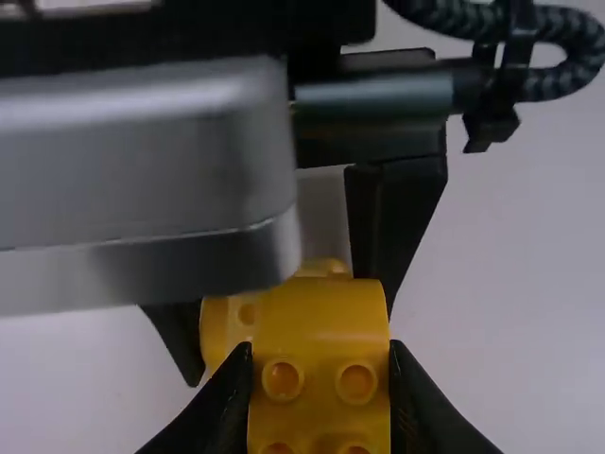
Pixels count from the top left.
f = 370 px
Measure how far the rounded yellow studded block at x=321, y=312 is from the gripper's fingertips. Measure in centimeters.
1.6
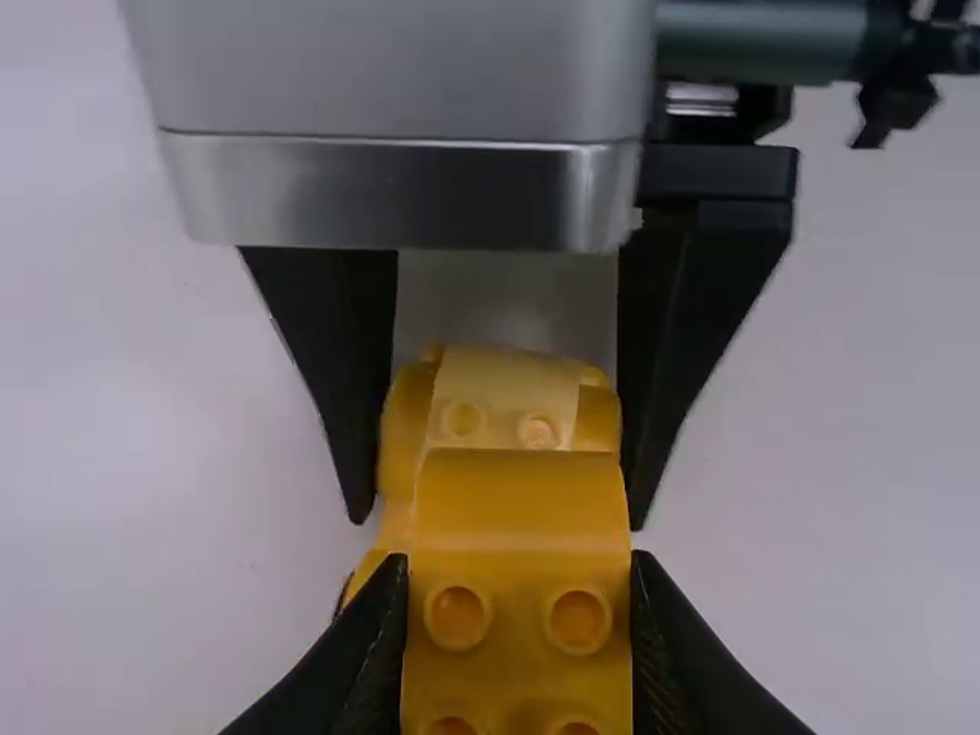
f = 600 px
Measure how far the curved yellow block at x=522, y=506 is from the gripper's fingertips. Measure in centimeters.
1.6
